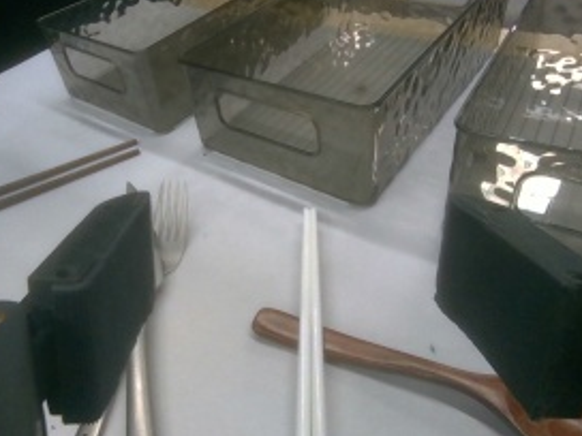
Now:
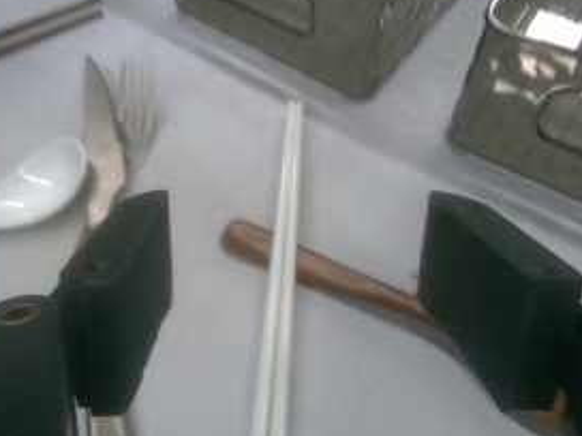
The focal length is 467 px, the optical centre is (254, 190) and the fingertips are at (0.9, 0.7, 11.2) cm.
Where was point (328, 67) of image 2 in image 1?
[334, 181]
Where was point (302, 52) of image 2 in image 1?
[312, 170]
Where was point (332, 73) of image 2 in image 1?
[339, 186]
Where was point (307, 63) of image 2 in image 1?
[316, 179]
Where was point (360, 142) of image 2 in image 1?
[369, 239]
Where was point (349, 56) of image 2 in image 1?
[352, 170]
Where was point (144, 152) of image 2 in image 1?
[178, 258]
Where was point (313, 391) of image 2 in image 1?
out of view
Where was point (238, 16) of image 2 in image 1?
[256, 145]
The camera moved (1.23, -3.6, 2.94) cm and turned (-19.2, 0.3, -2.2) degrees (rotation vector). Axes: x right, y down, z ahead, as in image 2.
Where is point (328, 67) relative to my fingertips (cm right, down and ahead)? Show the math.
In image 1: (334, 181)
Lens distortion: small
Without the rotation = (334, 181) rotated by (19.2, -0.3, 2.2) degrees = (340, 21)
Parallax in y = 21 - 67 = -46 px
Pixels from centre = 21 - 190 = -169 px
Depth = (focal length * move down - pixels from centre * move ahead) / parallax = (467 * (-3.6) - (-169) * 2.94) / (-46) = (-1681.2 - (-496.86)) / (-46) = -1184.34 / (-46) = 25.7 cm
Right of the camera = (x - centre x) * depth / focal length = (328 - 254) * 25.7 / 467 = 4.1 cm
Down from the camera = (y - centre y) * depth / focal length = (67 - 190) * 25.7 / 467 = -6.8 cm
Offset = (right, down, depth) - fingertips = (4.1, -6.8, 25.7) - (0.9, 0.7, 11.2) = (3.2, -7.5, 14.5) cm
Between the fingers? no
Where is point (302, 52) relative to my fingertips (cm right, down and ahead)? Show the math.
In image 1: (312, 170)
Lens distortion: small
Without the rotation = (312, 170) rotated by (19.2, -0.3, 2.2) degrees = (318, 7)
Parallax in y = 7 - 52 = -45 px
Pixels from centre = 7 - 190 = -183 px
Depth = (focal length * move down - pixels from centre * move ahead) / parallax = (467 * (-3.6) - (-183) * 2.94) / (-45) = (-1681.2 - (-538.02)) / (-45) = -1143.18 / (-45) = 25.4 cm
Right of the camera = (x - centre x) * depth / focal length = (302 - 254) * 25.4 / 467 = 2.6 cm
Down from the camera = (y - centre y) * depth / focal length = (52 - 190) * 25.4 / 467 = -7.5 cm
Offset = (right, down, depth) - fingertips = (2.6, -7.5, 25.4) - (0.9, 0.7, 11.2) = (1.7, -8.2, 14.2) cm
Between the fingers? no
